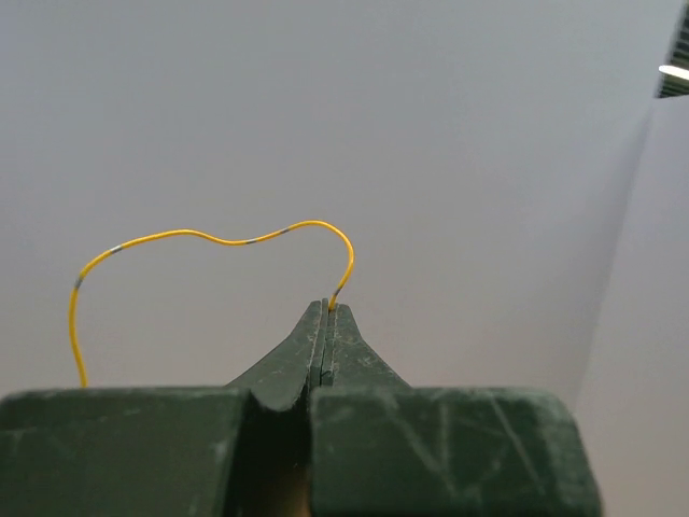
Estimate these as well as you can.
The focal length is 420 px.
(1) How far into the scene is point (526, 124), counting from the camera? Reply in plain English.
Solution: That's 29.5 inches.
(2) Do you think point (238, 200) or point (617, 78) is closer to the camera? Reply in plain English.
Solution: Point (238, 200) is closest.
(3) Compute the depth of point (433, 205) in camera coordinates. Reply in plain English.
Solution: Estimated at 29.0 inches.
